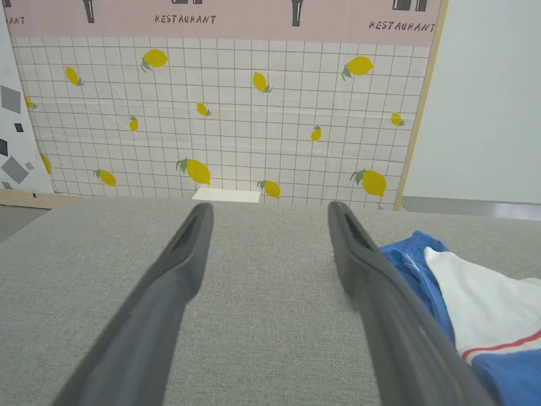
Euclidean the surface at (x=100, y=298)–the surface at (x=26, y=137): 102 cm
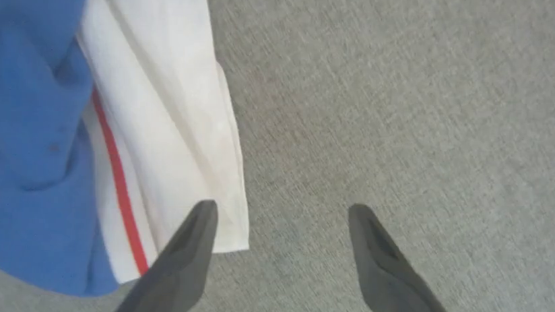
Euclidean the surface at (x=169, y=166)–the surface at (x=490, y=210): 15 cm
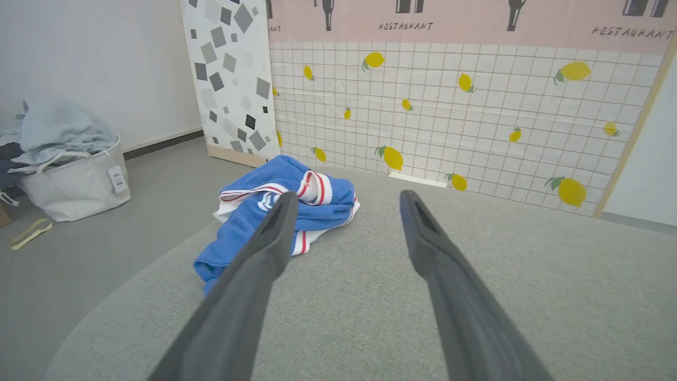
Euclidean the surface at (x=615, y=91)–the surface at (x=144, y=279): 111 cm
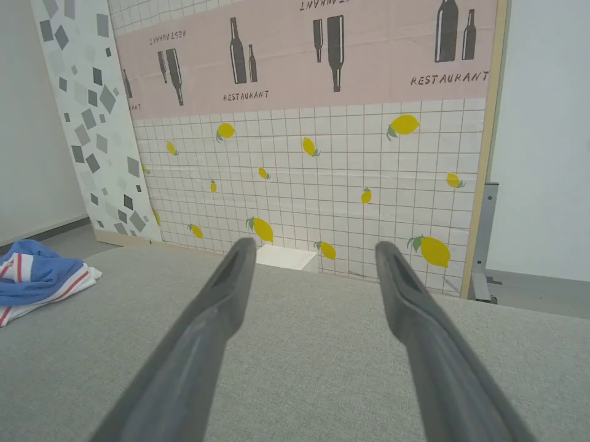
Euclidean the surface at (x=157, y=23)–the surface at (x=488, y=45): 101 cm
